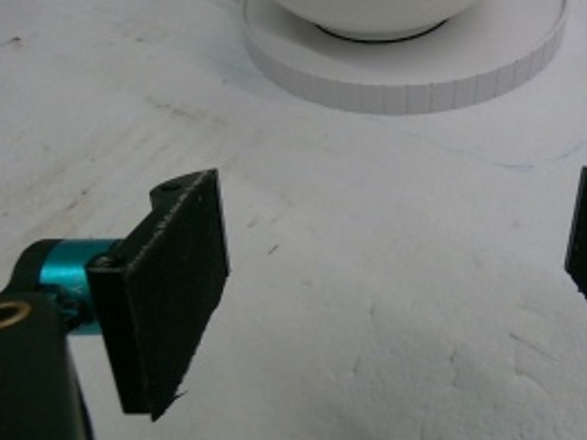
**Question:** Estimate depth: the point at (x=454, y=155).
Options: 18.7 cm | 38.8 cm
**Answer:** 18.7 cm

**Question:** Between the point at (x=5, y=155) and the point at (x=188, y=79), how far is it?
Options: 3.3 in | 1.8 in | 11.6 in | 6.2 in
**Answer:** 3.3 in

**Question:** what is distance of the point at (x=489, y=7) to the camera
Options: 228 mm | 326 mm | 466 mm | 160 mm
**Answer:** 228 mm

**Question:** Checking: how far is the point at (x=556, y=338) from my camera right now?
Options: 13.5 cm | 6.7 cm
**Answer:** 13.5 cm

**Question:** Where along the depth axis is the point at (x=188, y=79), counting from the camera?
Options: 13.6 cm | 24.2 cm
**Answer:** 24.2 cm

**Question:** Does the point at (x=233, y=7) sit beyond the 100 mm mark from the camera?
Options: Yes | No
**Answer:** Yes

